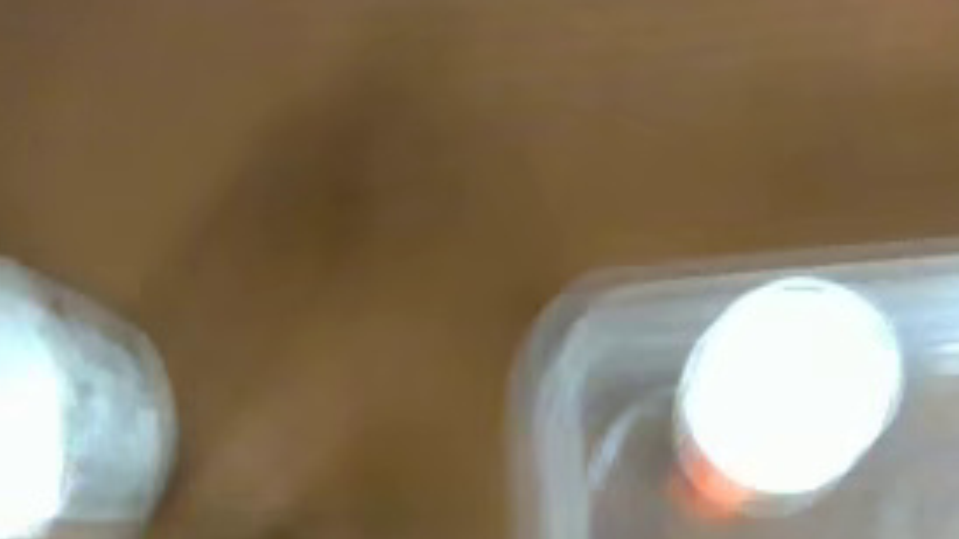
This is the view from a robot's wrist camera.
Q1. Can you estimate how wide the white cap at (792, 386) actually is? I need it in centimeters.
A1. About 4.2 centimeters.

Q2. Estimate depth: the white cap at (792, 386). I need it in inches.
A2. About 8.1 inches.

